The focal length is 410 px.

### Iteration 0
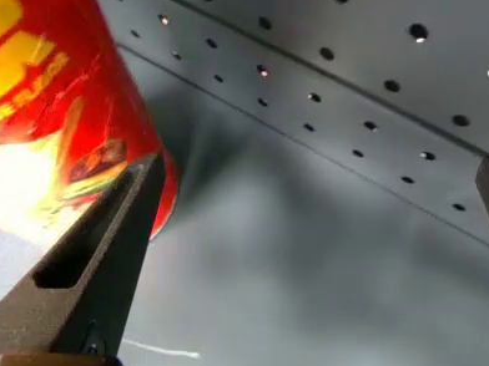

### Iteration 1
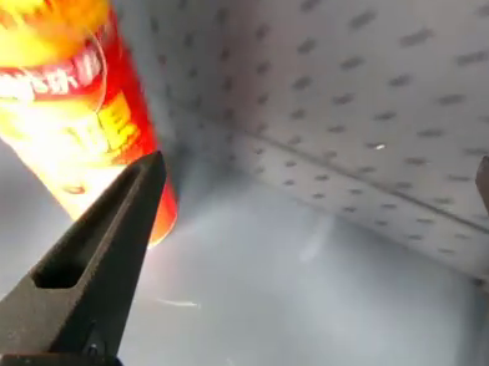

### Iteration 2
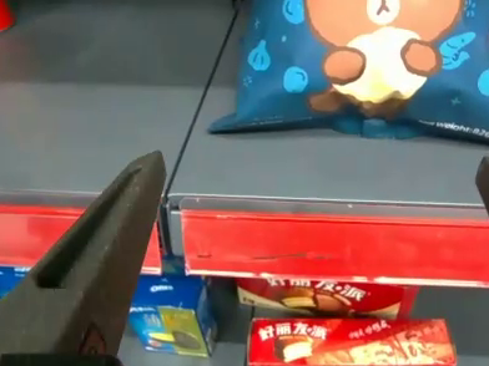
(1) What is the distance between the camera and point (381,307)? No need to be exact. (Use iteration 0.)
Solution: 18 cm
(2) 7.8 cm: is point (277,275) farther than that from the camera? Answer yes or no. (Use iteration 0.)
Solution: yes
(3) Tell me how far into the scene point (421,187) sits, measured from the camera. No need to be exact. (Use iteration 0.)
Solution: 19 cm
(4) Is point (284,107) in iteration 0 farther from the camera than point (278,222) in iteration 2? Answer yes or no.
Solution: no
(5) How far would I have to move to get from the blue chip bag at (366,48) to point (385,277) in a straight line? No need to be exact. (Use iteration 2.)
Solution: 13 cm
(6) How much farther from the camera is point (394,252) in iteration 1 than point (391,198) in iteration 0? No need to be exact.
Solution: 10 cm
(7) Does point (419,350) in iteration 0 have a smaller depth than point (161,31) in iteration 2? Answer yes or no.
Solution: yes
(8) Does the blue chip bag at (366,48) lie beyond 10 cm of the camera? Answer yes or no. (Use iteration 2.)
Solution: yes
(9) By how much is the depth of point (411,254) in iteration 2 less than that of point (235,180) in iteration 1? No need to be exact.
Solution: 13 cm
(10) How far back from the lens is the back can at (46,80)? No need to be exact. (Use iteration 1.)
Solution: 12 cm
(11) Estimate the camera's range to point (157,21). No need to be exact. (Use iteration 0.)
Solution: 21 cm
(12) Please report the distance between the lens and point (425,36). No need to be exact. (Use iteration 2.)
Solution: 21 cm
